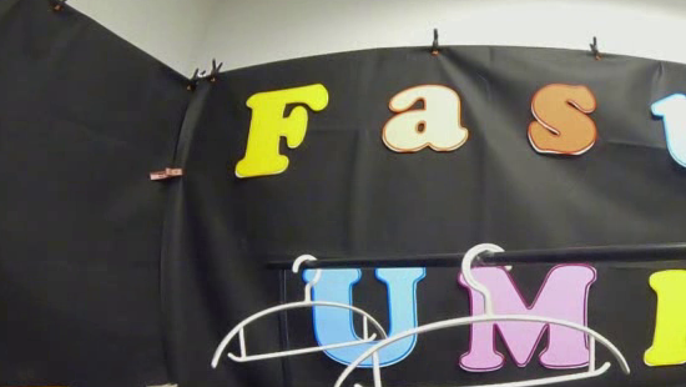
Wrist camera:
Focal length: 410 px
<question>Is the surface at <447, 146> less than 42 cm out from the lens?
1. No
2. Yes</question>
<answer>1.</answer>
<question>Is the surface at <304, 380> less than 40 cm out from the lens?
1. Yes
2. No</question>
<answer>2.</answer>
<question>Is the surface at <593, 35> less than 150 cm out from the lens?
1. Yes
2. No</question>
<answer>1.</answer>
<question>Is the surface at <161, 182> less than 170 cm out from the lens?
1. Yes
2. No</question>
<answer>1.</answer>
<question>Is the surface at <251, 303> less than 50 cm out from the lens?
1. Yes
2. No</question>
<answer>2.</answer>
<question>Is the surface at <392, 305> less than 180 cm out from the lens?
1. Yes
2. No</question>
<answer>1.</answer>
